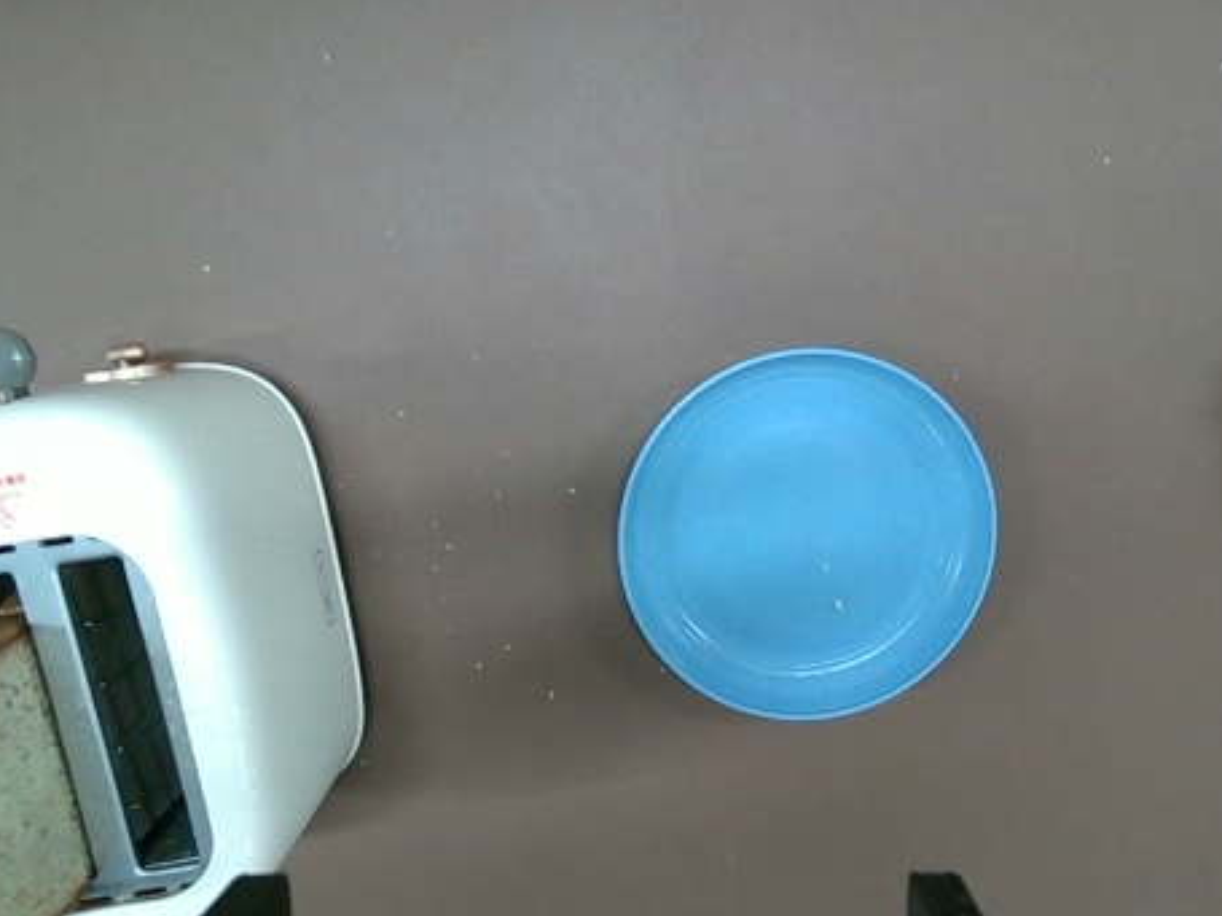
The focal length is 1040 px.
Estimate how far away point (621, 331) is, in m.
0.539
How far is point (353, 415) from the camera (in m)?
0.539
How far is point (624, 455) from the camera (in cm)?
55.1
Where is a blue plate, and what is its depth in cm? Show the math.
Location: (807, 517)
Endpoints: (619, 534), (995, 534)
Apparent span = 995 - 619 = 376 px
Real span ≈ 19.9 cm
Distance from the camera = focal length × real span / apparent span = 1040 × 19.9 / 376 = 55.0 cm
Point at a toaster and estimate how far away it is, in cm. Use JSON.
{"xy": [143, 503], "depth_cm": 38.5}
